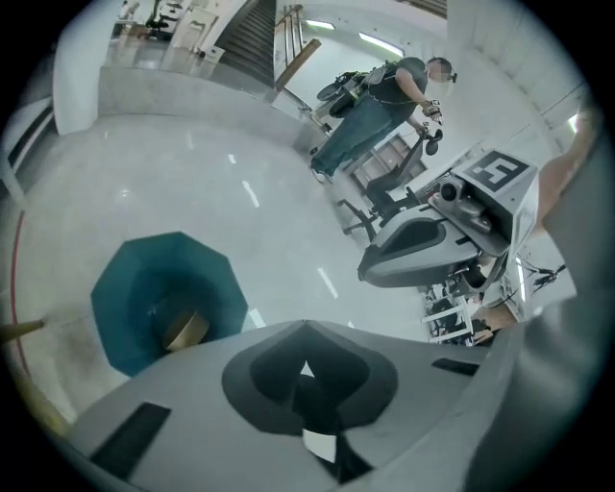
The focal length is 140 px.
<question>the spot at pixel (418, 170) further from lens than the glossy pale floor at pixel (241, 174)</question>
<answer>yes</answer>
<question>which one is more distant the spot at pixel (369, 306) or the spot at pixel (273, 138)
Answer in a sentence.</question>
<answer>I'd go with the spot at pixel (273, 138).</answer>
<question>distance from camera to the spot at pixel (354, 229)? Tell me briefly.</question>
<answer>Looks like 130.5 centimetres.</answer>
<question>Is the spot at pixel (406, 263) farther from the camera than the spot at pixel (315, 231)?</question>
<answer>no</answer>
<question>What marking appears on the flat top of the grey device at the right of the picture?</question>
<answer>It bears a black square marker with a white pattern inside it.</answer>
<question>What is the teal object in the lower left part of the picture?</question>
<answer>An open, octagonal bin</answer>
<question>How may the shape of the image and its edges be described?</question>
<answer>Circular fisheye view with dark corners</answer>
